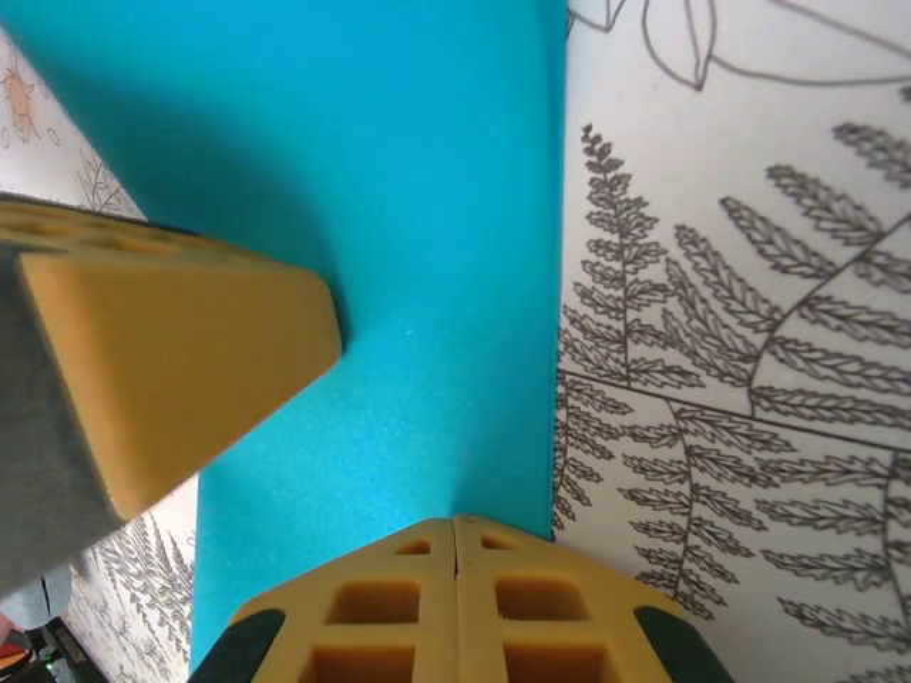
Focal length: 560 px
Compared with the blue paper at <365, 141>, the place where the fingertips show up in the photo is lower.
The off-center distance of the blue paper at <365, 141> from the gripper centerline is 1.3 cm left.
